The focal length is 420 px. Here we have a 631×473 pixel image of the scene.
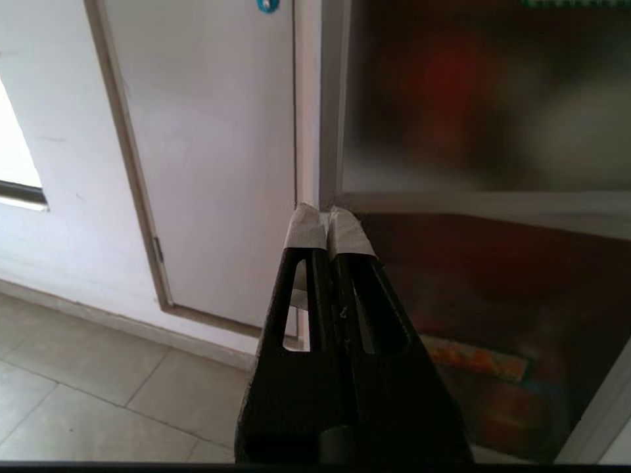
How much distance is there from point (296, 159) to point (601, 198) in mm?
660

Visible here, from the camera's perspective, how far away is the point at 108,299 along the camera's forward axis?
1.661 metres

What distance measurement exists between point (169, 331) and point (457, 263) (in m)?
1.183

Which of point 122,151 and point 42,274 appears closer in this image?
point 122,151

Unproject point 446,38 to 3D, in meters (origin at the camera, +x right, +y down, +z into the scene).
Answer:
(0.155, -0.237, 0.521)

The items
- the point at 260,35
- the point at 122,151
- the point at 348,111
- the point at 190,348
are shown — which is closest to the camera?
the point at 348,111

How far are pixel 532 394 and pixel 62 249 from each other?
1599 mm

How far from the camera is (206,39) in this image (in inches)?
39.20

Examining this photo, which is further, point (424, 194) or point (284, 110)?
point (284, 110)

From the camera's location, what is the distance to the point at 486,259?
83.4 centimetres

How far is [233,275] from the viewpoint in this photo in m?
1.395

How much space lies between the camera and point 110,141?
1.218 m

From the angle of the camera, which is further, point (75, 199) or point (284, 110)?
point (75, 199)

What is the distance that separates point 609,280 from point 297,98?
2.376ft

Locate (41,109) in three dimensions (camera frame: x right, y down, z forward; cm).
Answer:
(-82.4, -38.3, 123.3)

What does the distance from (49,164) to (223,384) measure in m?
0.957

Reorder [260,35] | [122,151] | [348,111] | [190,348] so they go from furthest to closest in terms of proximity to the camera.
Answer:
[190,348] > [122,151] > [260,35] > [348,111]

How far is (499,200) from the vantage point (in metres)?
0.647

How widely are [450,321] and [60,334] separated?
1.567 metres

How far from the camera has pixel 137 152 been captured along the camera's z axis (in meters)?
1.246

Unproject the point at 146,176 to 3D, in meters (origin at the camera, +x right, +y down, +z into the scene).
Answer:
(-0.521, -0.185, 1.286)

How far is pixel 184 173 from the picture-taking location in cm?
123.2

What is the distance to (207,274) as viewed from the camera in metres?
1.432
